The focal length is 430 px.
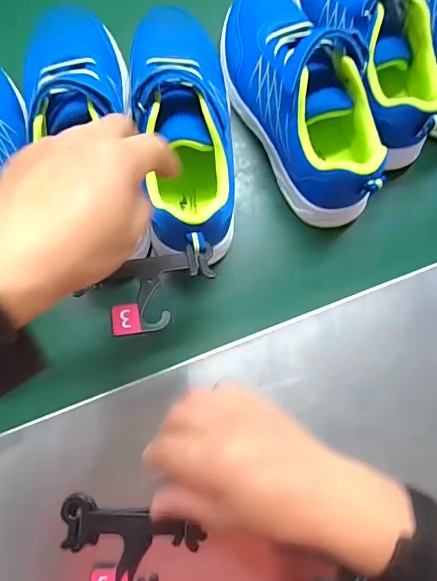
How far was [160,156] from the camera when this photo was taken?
23.4 centimetres

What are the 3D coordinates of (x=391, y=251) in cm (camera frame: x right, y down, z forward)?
(17.8, -4.0, 44.6)

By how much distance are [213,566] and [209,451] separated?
164 millimetres

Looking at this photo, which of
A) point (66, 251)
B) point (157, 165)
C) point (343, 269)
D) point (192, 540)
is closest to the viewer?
point (66, 251)

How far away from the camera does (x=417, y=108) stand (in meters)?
0.359

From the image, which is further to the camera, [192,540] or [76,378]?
[76,378]

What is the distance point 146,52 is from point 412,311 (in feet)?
1.100

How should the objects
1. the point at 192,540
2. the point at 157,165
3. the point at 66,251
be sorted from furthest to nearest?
the point at 192,540
the point at 157,165
the point at 66,251

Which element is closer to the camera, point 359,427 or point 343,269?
point 359,427

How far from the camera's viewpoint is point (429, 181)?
454 millimetres

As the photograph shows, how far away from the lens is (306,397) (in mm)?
350

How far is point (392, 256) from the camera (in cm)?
44.7

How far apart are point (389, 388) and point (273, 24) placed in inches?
13.48

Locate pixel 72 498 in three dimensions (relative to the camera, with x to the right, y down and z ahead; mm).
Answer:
(-110, 157, 316)

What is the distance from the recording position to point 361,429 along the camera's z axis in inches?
13.88

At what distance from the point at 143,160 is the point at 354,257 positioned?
288 millimetres

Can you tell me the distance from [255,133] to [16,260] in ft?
1.029

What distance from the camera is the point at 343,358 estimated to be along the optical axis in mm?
361

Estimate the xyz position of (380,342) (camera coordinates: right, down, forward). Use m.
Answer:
(0.140, 0.045, 0.374)

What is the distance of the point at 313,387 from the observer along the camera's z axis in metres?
0.352

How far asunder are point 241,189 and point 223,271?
82 mm

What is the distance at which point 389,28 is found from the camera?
0.413 meters

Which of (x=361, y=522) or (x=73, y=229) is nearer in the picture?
(x=73, y=229)
